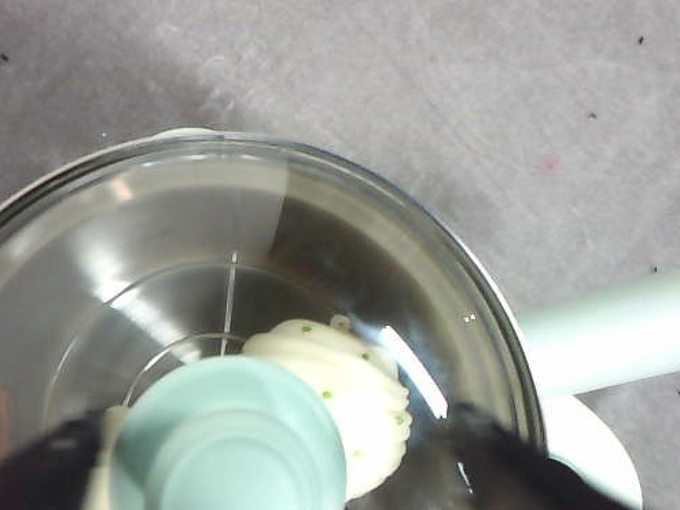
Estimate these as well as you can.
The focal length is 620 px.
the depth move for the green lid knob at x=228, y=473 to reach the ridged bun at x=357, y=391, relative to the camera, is farther
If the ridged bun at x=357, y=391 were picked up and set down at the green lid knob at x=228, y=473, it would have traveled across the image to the left.
